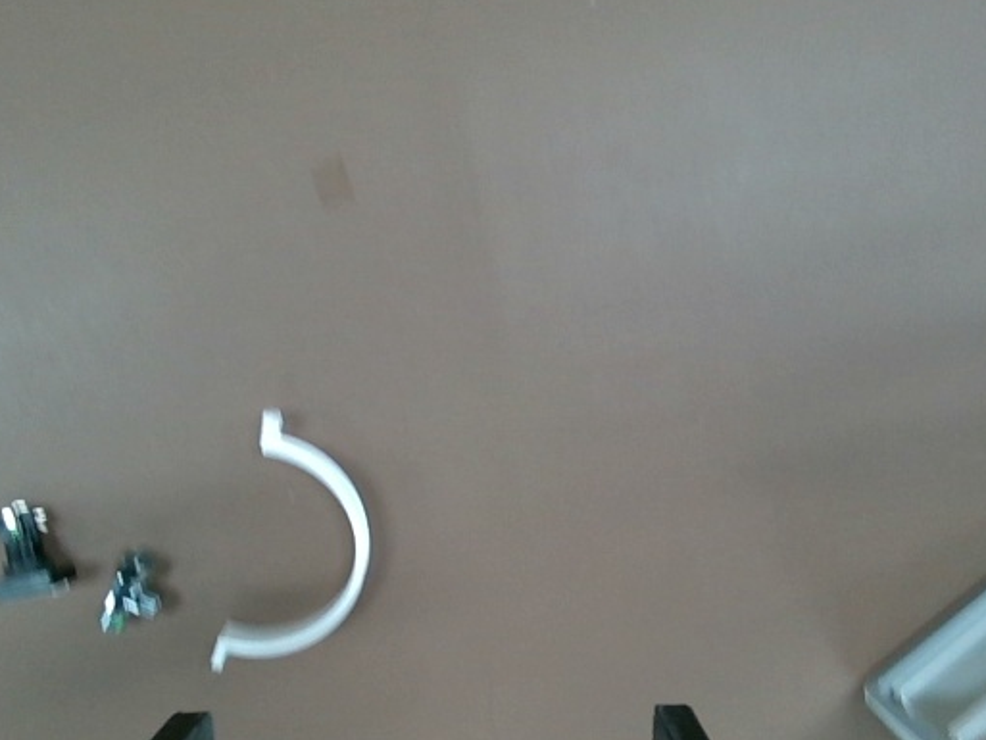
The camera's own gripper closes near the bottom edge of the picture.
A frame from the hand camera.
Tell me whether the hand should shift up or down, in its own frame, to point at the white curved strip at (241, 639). Shift down.
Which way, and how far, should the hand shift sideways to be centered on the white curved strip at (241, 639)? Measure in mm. From here, 171 mm left.
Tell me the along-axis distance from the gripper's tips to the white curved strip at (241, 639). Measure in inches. The white curved strip at (241, 639): 14.8 in.
